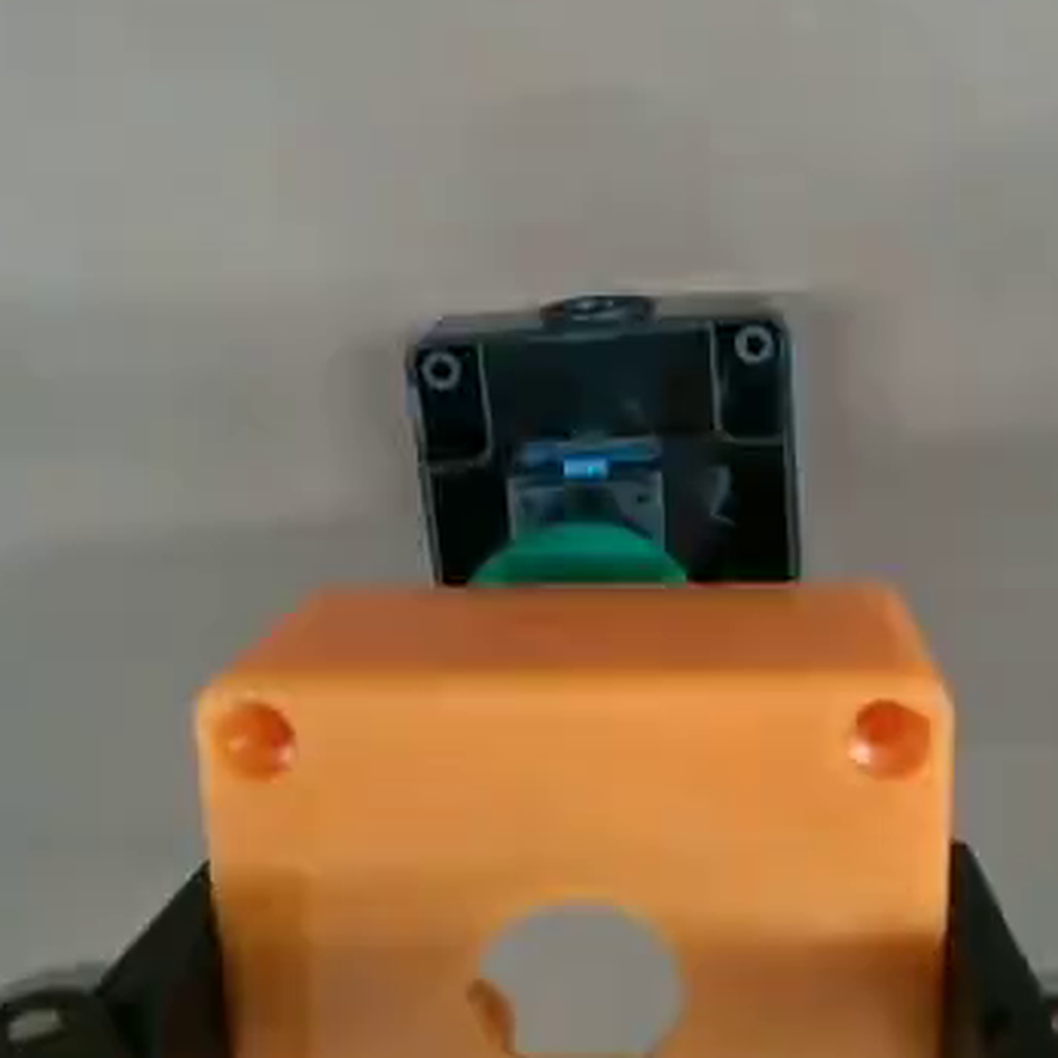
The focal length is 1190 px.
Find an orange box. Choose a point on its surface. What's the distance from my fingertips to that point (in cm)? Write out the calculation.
Where the fingertips would meet: pixel (604, 867), depth ≈ 15.6 cm
Orange box: pixel (434, 763), depth ≈ 11.8 cm
Ahead = object depth − fingertip depth = 11.8 − 15.6 = -3.8 cm
Right of the fingertips ≈ -1.5 cm
Down from the fingertips ≈ -2.3 cm
Distance = √(ahead² + right² + down²) = √((-3.8)² + (-1.5)² + (-2.3)²) = 4.7 cm
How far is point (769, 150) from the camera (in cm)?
23.6
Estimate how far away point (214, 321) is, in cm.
24.2
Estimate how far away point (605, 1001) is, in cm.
28.9
